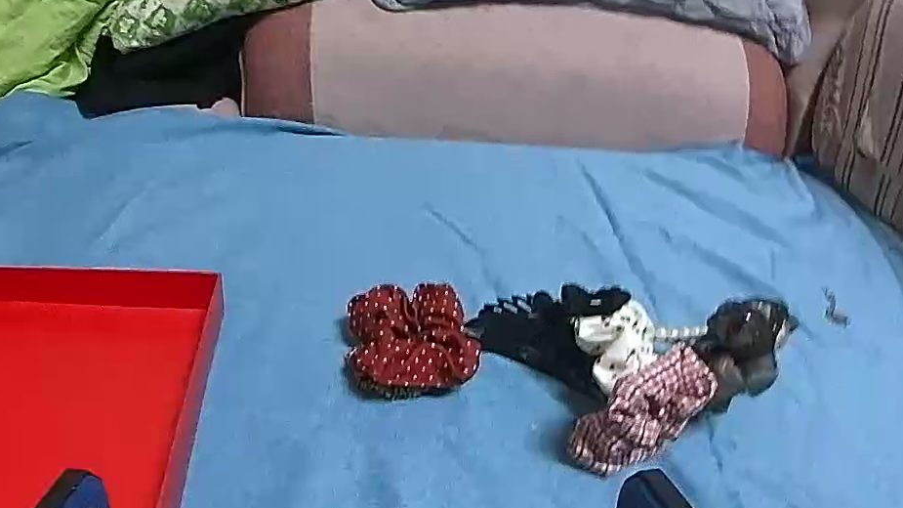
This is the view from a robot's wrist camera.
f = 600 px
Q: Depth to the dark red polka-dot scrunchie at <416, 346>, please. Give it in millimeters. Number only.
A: 375
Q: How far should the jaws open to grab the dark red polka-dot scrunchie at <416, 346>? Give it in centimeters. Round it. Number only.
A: 8
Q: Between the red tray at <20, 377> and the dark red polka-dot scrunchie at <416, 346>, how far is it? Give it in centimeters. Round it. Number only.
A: 28
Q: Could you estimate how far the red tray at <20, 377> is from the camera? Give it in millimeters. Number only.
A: 369
